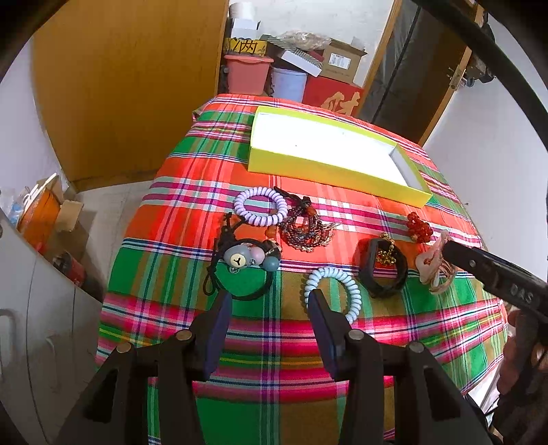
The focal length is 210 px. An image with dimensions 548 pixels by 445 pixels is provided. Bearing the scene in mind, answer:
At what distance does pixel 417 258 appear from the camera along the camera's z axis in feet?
0.689

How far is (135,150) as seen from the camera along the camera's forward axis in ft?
2.257

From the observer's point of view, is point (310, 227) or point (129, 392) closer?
point (129, 392)

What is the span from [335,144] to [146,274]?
33.1 cm

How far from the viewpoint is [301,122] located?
0.319 meters

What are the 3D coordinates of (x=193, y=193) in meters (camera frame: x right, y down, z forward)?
(-0.082, -0.047, 0.206)

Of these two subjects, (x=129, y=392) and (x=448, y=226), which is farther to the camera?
(x=448, y=226)

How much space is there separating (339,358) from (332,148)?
1.043ft

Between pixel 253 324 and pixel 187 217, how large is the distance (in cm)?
11.5

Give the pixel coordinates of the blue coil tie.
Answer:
[334, 291]

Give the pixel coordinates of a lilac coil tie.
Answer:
[260, 205]

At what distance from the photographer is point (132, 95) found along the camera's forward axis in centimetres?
49.0

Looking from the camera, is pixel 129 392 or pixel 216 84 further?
pixel 216 84

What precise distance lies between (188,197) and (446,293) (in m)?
0.328

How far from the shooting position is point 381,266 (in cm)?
19.7

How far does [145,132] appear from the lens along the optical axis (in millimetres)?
642

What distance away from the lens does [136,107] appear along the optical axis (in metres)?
0.536

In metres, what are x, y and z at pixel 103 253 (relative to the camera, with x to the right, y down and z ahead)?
(-0.654, 0.058, 0.629)

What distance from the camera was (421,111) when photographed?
4.319 ft
